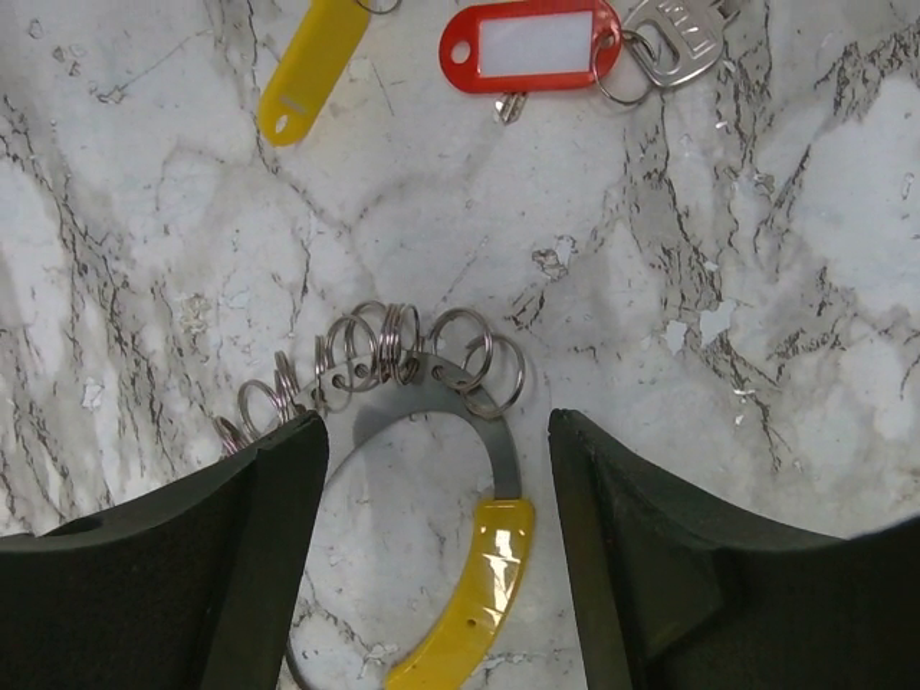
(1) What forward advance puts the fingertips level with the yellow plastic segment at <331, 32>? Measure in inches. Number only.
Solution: 3.2
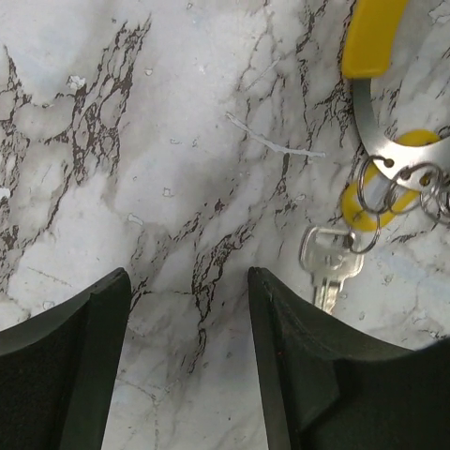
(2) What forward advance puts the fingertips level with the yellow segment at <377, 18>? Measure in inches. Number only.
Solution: 2.5
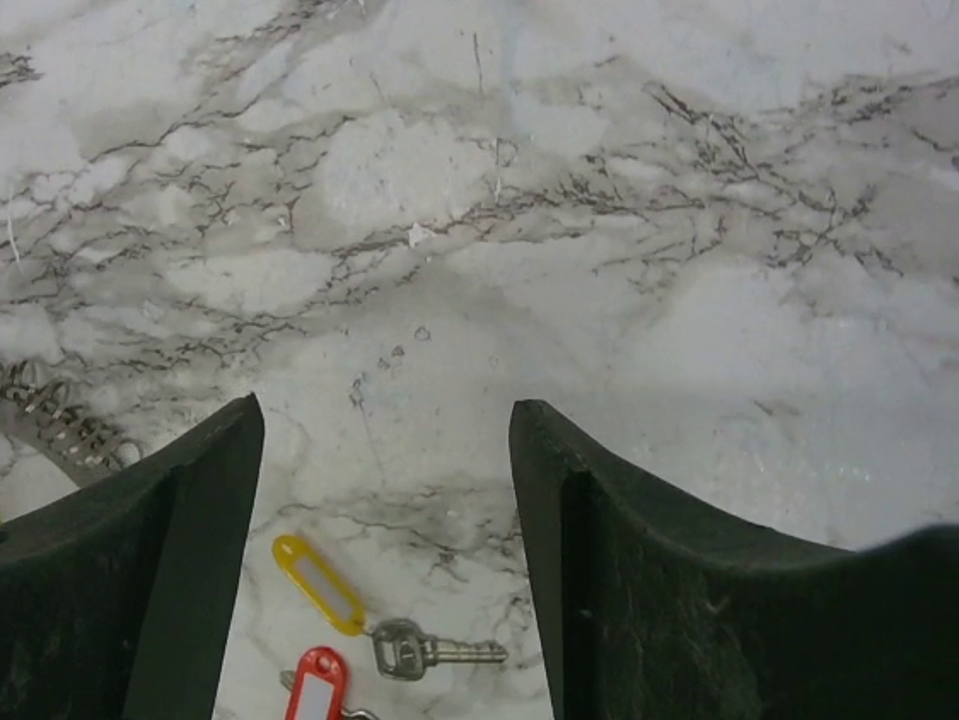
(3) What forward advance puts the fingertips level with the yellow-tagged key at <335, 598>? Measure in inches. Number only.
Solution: 0.2
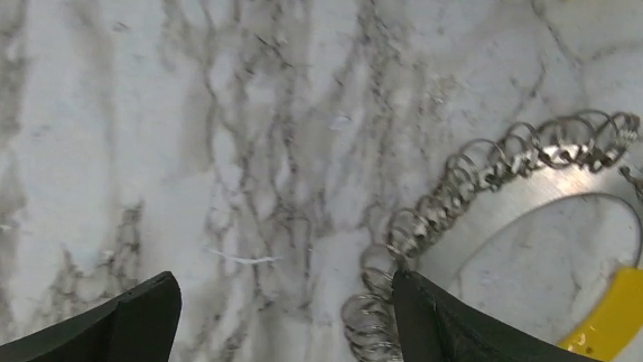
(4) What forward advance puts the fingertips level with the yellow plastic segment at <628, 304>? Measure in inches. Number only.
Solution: 0.3
